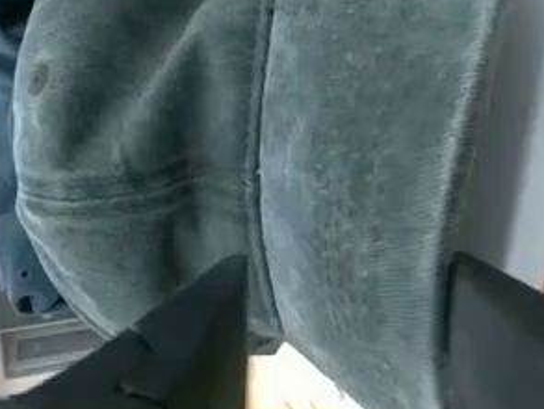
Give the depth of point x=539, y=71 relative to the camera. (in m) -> About 0.125 meters from the camera.
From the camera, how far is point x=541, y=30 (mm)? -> Point x=541, y=30 sits about 122 millimeters away.
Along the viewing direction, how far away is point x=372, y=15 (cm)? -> About 11.9 centimeters.
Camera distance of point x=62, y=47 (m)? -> Approximately 0.170 meters.
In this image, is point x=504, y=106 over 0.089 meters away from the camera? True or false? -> true
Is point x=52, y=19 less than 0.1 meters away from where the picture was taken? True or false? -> false
